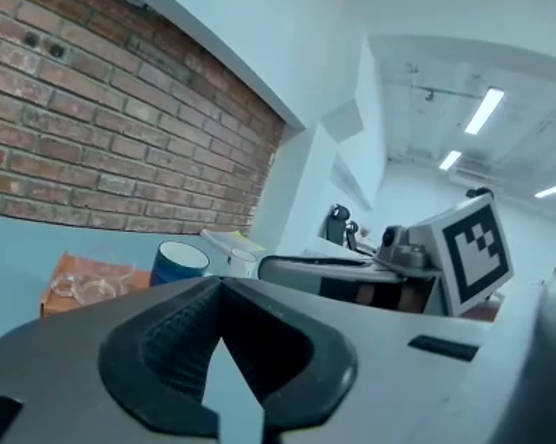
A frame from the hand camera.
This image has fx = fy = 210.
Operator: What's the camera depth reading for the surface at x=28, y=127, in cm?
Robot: 23.0 cm
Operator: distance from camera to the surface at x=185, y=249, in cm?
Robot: 28.7 cm
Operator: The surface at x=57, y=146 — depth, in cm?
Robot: 30.5 cm
